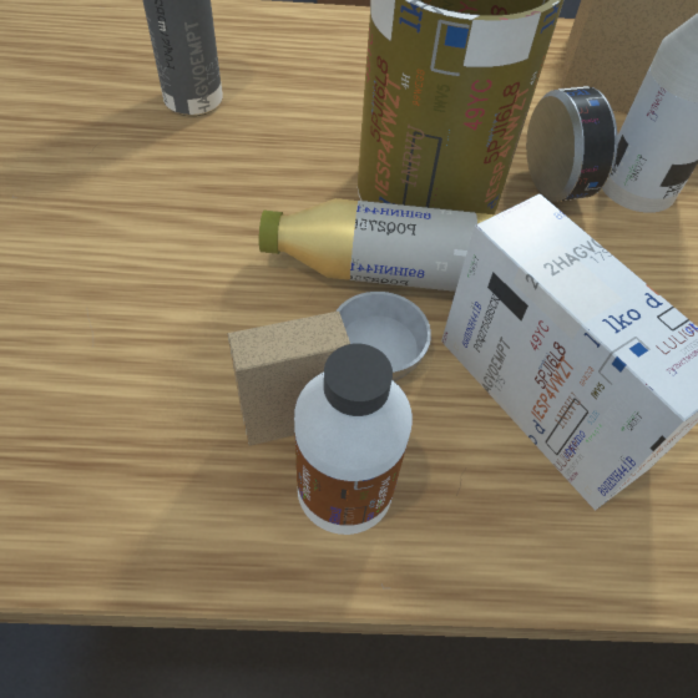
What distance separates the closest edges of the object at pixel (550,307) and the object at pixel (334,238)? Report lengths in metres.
0.006
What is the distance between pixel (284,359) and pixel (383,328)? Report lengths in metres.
0.130
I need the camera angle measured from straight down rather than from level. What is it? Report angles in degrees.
35
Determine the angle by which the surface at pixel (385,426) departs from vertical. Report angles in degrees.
31
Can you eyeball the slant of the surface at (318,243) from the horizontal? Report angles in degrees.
59
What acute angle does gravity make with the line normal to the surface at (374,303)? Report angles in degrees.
78
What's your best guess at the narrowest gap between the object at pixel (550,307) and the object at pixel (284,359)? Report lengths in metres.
0.086
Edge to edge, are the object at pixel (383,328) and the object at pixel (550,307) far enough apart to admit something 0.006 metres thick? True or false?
True.
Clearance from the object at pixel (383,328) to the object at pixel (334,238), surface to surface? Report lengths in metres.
0.013
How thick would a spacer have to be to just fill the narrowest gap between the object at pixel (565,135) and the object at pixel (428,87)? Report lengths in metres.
0.029
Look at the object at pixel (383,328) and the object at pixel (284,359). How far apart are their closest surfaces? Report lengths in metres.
0.011
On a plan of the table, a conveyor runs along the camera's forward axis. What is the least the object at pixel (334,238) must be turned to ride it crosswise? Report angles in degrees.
5
